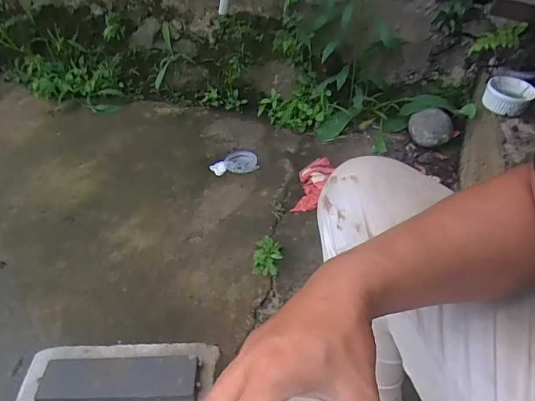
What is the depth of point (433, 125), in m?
1.050
